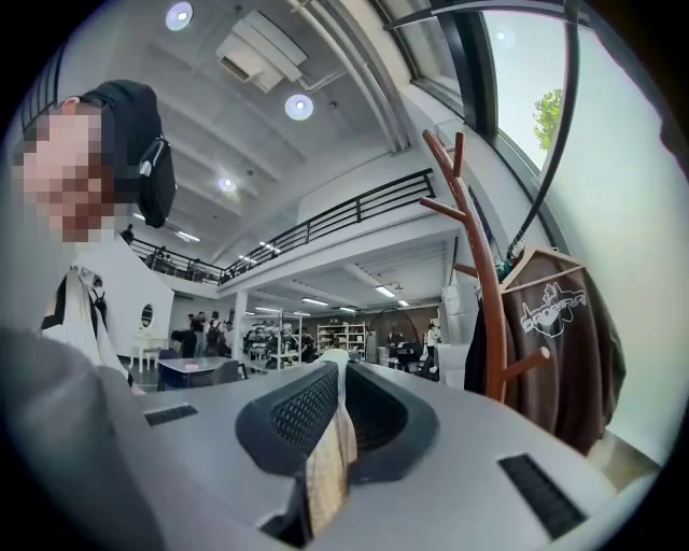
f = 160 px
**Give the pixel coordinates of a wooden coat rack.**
(479, 269)

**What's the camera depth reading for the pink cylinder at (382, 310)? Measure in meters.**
I can't find the pink cylinder in this picture.

